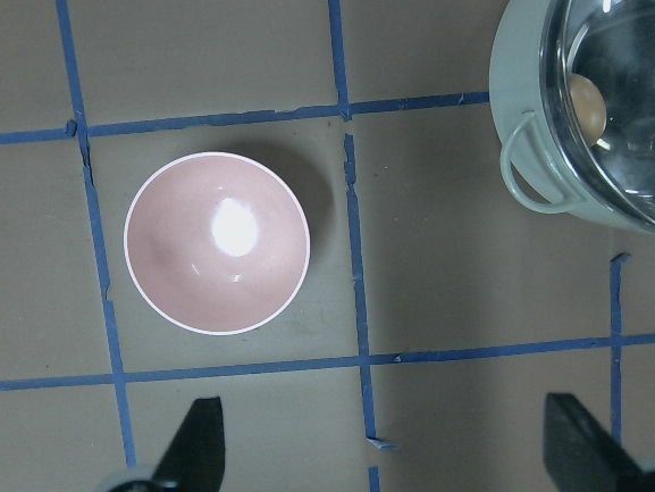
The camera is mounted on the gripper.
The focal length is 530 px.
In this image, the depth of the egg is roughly 385 millimetres.
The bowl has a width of 148 millimetres.
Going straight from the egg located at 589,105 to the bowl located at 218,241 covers 327 millimetres.
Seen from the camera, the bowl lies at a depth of 483 millimetres.
